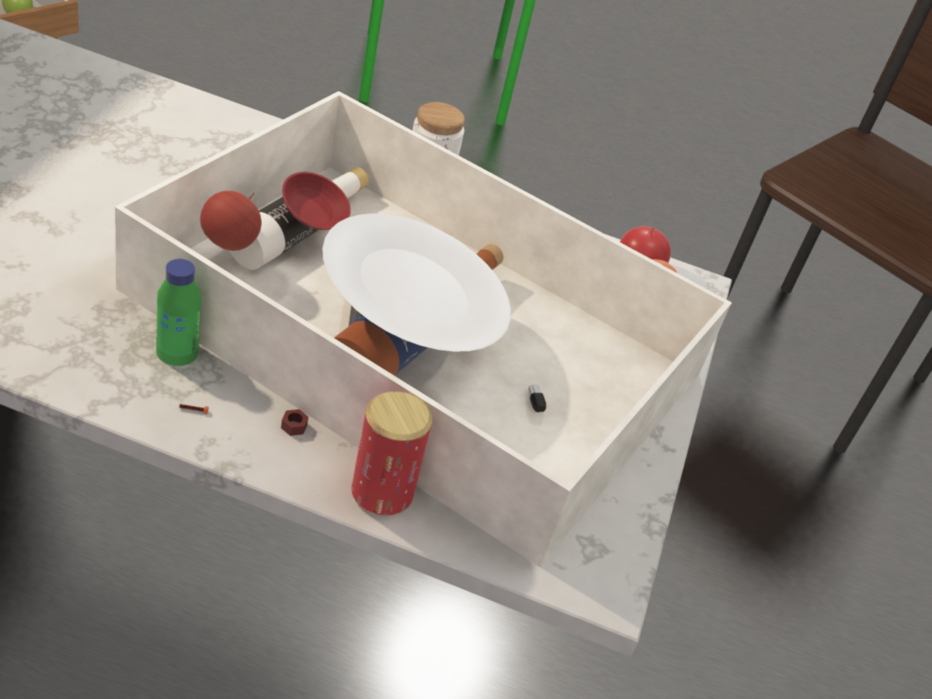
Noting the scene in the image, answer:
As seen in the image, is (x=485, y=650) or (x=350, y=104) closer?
(x=350, y=104)

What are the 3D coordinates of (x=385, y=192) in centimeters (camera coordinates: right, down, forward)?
(-11.1, -21.8, 158.1)

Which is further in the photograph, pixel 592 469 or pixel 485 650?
pixel 485 650

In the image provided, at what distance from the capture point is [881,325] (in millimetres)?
2796

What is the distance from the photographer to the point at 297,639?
1.84 metres

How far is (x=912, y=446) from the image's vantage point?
8.143 ft

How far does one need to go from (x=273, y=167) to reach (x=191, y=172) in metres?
0.17

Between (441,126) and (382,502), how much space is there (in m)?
0.59

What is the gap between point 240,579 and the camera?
190.0cm

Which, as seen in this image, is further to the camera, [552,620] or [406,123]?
[406,123]

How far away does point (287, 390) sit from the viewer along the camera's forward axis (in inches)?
49.55

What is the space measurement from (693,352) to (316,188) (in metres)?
0.52

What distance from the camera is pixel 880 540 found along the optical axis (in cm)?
225.3

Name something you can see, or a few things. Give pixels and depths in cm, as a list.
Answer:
- plate (416,282): 131.9 cm
- bottle (179,314): 122.7 cm

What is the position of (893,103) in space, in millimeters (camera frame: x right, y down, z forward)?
(920, -529, 2459)

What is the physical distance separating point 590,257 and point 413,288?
258 millimetres

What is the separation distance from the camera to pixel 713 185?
3135 mm

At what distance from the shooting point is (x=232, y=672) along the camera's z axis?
1.77 metres
